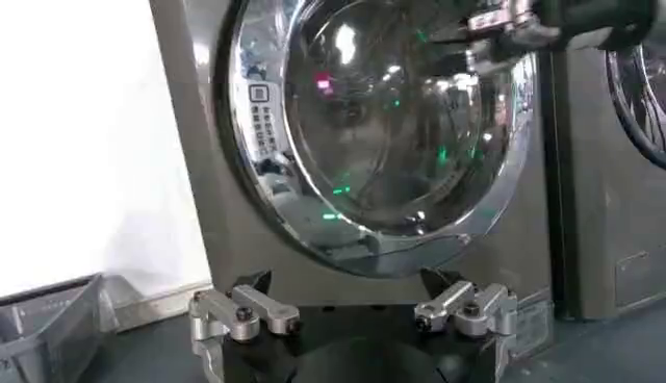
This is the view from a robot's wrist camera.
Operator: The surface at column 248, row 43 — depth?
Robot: That's 44.5 cm.
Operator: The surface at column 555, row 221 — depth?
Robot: That's 78.3 cm.
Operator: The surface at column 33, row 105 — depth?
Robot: That's 102.7 cm.
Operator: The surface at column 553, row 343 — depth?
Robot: That's 75.1 cm.
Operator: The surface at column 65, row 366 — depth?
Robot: That's 82.4 cm.
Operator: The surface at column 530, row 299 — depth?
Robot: That's 70.9 cm.
